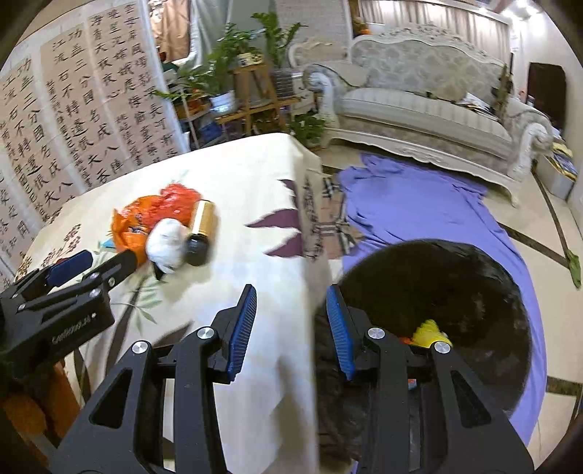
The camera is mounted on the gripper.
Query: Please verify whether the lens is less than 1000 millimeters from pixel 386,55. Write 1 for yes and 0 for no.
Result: 0
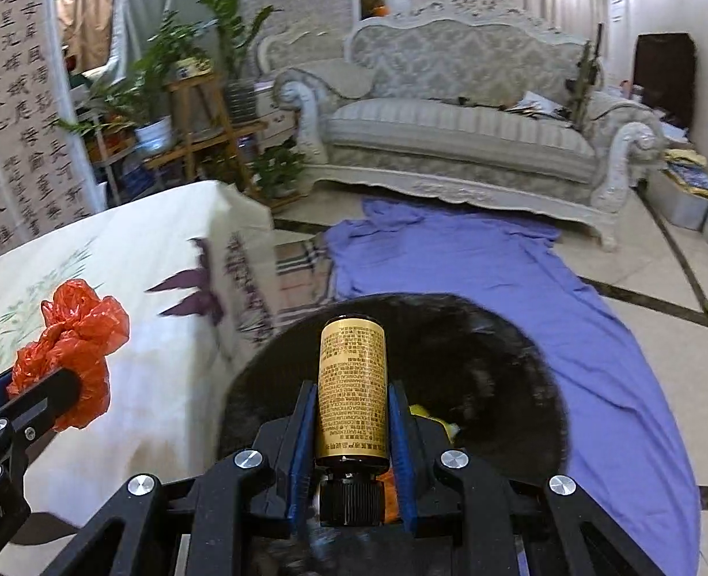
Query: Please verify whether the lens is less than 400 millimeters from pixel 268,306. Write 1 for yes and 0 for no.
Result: 0
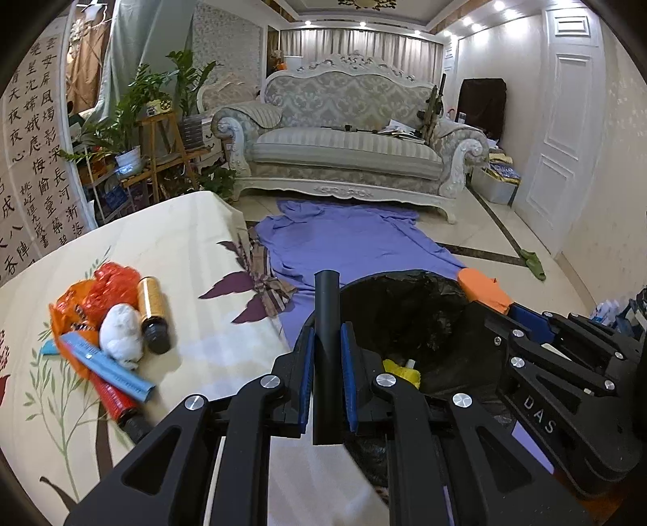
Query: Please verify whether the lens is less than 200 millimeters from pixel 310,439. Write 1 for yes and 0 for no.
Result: 1
